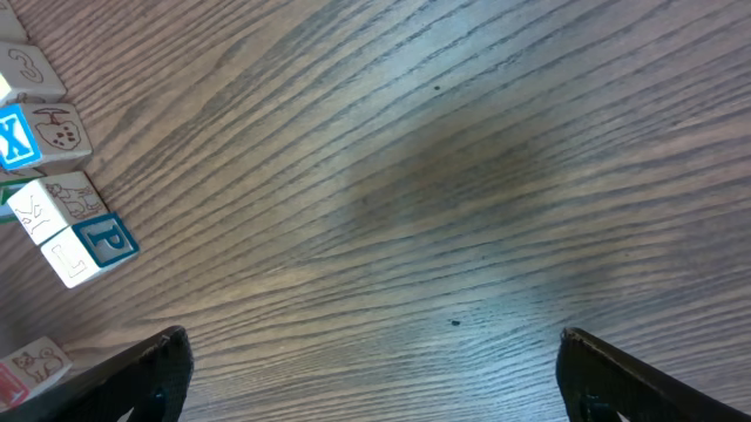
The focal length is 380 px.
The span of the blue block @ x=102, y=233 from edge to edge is 2.5 cm.
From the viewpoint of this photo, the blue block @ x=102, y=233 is 22.3 cm away.
